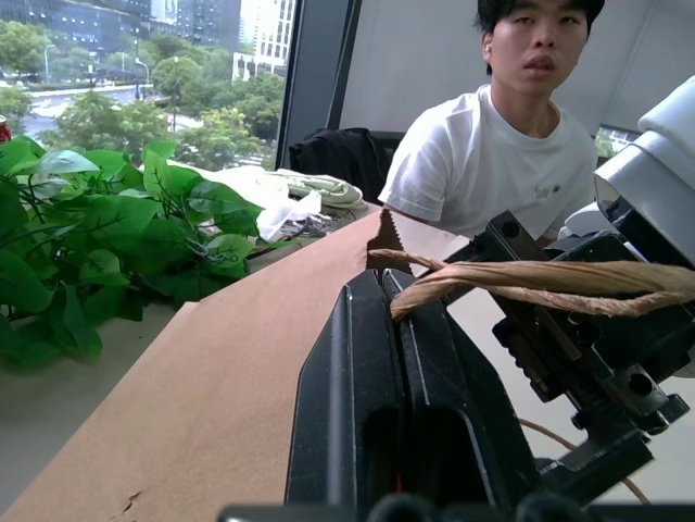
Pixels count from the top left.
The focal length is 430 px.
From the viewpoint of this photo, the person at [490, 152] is 847 millimetres away.
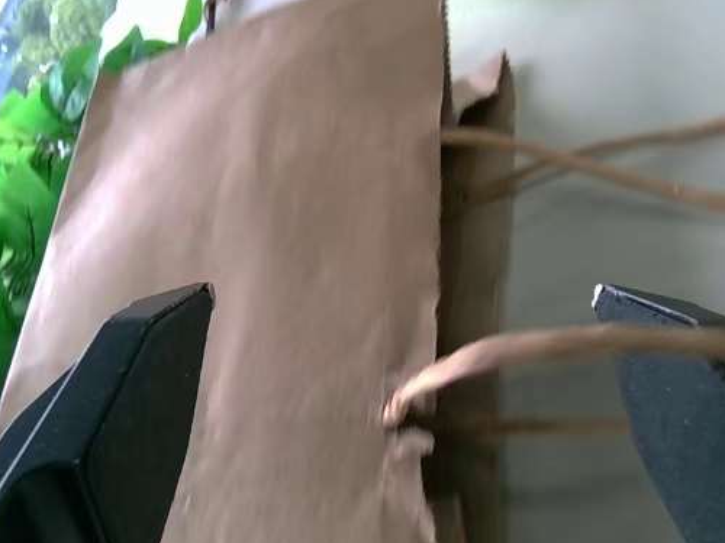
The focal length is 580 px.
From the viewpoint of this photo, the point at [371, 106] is 158 millimetres away.
